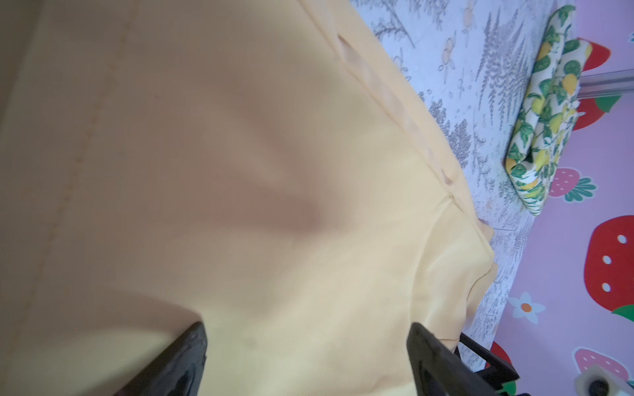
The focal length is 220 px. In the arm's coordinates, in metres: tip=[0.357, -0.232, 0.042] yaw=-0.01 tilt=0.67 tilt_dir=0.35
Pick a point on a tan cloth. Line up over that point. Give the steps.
Tan cloth: at (240, 171)
Where the gripper would land: (281, 301)
Gap right in the picture: about -0.017 m
Gap up in the picture: about 0.063 m
Picture right, in the arm's axes = (cos(yaw), sin(yaw)) = (cos(-0.01), sin(-0.01)) = (1.000, -0.010)
Picture up, in the arm's axes = (-sin(yaw), cos(yaw)) = (0.010, 1.000)
Move = gap right * picture right + gap up * picture up = -0.017 * (1.000, -0.010) + 0.063 * (0.010, 1.000) = (-0.016, 0.063) m
Goal = tip + move = (0.357, -0.232) + (-0.016, 0.063) = (0.341, -0.169) m
Length of the move = sqrt((-0.016)^2 + 0.063^2) = 0.065 m
Lined up already (within 0.02 m)? 0.065 >= 0.02, so no
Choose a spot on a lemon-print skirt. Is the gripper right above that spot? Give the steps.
Lemon-print skirt: at (542, 113)
Where the gripper would land: (281, 301)
Gap right in the picture: about 0.338 m
Gap up in the picture: about 0.105 m
Picture right, in the arm's axes = (cos(yaw), sin(yaw)) = (cos(-0.01), sin(-0.01)) = (1.000, -0.010)
Picture up, in the arm's axes = (-sin(yaw), cos(yaw)) = (0.010, 1.000)
Move = gap right * picture right + gap up * picture up = 0.338 * (1.000, -0.010) + 0.105 * (0.010, 1.000) = (0.339, 0.102) m
Goal = tip + move = (0.357, -0.232) + (0.339, 0.102) = (0.696, -0.130) m
Length of the move = sqrt(0.339^2 + 0.102^2) = 0.354 m
Lined up (within 0.02 m)? 0.354 >= 0.02, so no
